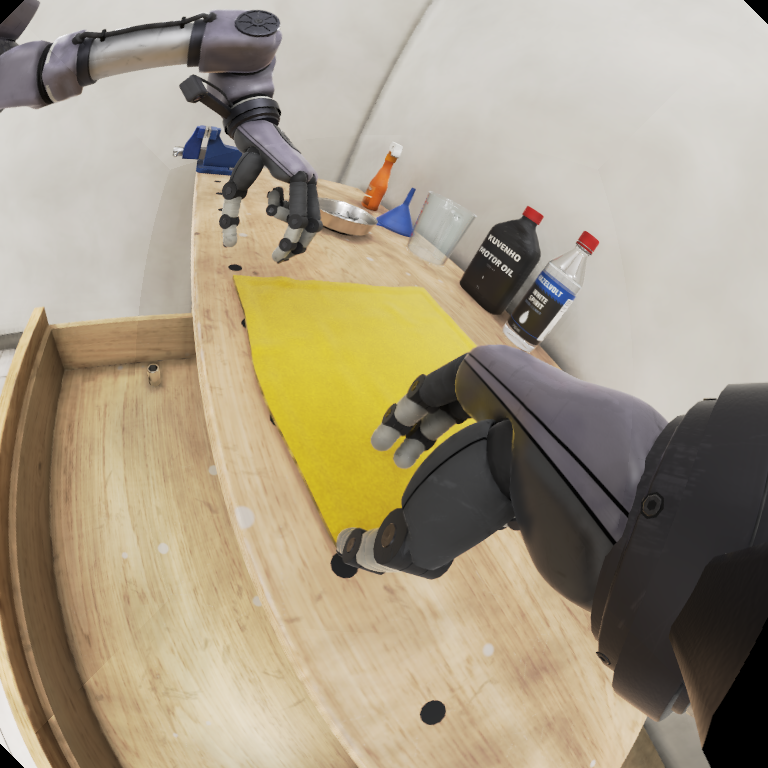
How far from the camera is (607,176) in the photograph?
1.406ft

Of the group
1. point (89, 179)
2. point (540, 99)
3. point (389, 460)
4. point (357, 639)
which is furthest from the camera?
point (89, 179)

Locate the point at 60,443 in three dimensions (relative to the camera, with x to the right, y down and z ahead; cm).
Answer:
(-40.0, 7.4, 24.0)

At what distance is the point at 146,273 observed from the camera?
3.453 ft

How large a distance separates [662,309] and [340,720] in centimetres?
68.5

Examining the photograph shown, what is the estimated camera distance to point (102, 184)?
0.669 m

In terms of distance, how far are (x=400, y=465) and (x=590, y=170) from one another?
70.0 centimetres

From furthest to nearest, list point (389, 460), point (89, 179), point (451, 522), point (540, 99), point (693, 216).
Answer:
point (89, 179) > point (540, 99) > point (693, 216) > point (389, 460) > point (451, 522)

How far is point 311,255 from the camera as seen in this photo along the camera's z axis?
46.4cm

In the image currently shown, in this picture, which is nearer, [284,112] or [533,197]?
[533,197]

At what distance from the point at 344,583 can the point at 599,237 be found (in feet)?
2.253

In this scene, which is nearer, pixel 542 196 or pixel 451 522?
pixel 451 522

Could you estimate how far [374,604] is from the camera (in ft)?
0.542

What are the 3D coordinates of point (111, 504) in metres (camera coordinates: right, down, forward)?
(-0.300, 0.133, 0.240)

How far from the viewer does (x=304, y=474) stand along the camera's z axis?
0.682 feet

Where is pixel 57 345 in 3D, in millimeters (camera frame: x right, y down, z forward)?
(-450, -53, 268)

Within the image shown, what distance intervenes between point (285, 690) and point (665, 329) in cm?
74.9

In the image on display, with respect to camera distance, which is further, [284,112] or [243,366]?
[284,112]

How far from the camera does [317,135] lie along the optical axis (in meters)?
0.989

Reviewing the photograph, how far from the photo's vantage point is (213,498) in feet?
1.014

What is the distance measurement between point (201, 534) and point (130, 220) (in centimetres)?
127.4

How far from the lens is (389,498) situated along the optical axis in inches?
8.79

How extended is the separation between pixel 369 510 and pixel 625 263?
61.3 cm
